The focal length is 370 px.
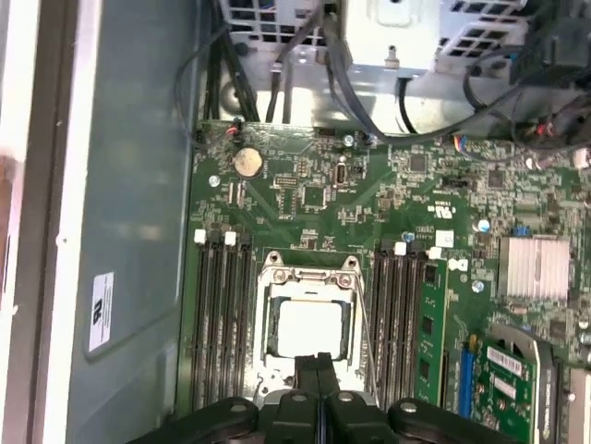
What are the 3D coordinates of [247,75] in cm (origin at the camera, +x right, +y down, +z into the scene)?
(-3.5, -11.6, 28.3)

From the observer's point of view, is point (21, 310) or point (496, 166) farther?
point (496, 166)

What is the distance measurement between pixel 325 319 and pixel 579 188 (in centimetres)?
21.0

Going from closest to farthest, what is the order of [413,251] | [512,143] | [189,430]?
1. [189,430]
2. [413,251]
3. [512,143]

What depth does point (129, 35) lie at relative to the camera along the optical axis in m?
0.158

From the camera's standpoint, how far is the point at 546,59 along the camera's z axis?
7.61 inches

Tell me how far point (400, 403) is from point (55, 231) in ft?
0.381

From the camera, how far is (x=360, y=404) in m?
0.106

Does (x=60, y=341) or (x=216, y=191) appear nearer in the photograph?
(x=60, y=341)

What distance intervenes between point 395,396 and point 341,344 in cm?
5.4

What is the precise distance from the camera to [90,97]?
0.113m

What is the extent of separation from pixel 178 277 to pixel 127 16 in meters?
0.158

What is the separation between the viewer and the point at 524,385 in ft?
0.651

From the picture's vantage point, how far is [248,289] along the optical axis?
0.850 ft

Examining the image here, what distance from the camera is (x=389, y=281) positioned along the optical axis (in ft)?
0.847

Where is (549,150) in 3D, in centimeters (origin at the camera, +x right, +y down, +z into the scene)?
(18.7, -5.5, 26.5)

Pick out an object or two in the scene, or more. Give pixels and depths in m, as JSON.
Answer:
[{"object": "silver cpu cover", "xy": [308, 277], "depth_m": 0.255}]

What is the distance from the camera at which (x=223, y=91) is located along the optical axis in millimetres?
280
